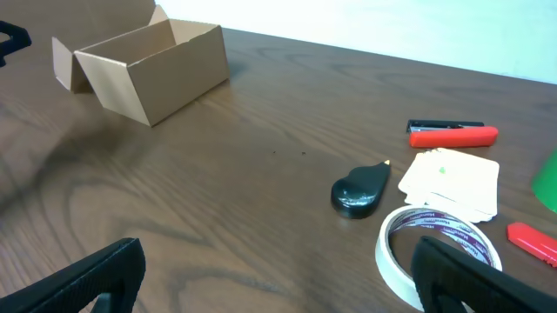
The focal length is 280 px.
The white tape roll at (438, 218) lies, in relation to the box at (155, 66), on the right side of it in the image.
The box at (155, 66), when compared with the green roll at (544, 183) in the photo, sits on the left.
The answer for where the box at (155, 66) is vertically in the image relative to the green roll at (544, 183) is up.
the on-screen vertical direction for getting the box at (155, 66) to the white tape roll at (438, 218) is down
